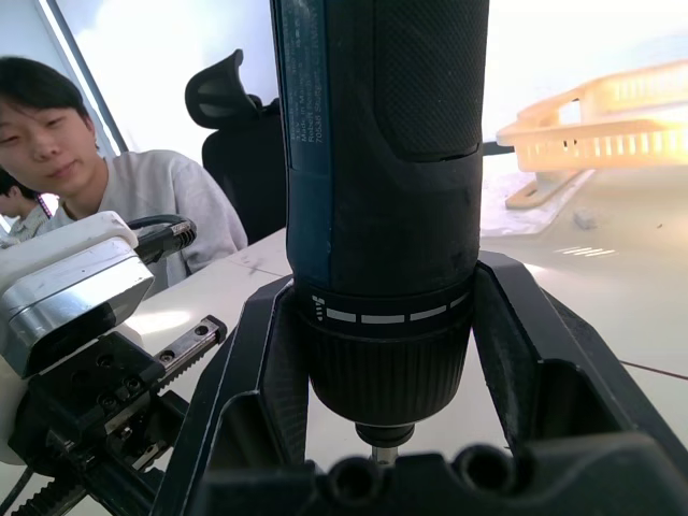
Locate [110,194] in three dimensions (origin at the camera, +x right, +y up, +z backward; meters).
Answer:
(-0.476, 0.127, -0.855)

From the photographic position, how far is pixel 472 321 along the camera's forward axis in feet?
0.29

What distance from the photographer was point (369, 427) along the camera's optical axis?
0.09m

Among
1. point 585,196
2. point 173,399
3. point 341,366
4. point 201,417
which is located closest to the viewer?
point 201,417

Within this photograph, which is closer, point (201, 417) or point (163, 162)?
point (201, 417)

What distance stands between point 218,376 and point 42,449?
0.366ft

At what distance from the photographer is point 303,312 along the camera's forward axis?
85mm

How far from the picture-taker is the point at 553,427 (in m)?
0.06

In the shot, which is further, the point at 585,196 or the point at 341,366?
the point at 585,196

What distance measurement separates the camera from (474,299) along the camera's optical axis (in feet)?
0.28

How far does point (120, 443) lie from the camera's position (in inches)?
5.56

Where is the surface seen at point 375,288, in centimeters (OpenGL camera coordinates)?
(0.6, -0.6, -7.3)

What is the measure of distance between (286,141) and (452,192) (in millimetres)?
31

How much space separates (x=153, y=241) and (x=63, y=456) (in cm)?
7.3

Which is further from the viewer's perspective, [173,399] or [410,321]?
[173,399]

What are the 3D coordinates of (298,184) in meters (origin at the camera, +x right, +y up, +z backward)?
(-0.008, 0.013, -0.074)

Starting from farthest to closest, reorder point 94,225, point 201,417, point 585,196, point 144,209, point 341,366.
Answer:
point 144,209
point 585,196
point 94,225
point 341,366
point 201,417

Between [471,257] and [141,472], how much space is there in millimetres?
130

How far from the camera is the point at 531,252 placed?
0.39 m

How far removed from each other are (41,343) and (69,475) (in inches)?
2.26

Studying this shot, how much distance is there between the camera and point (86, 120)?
82.2cm

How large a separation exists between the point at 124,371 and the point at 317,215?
0.12 metres

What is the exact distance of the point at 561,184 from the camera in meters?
0.49
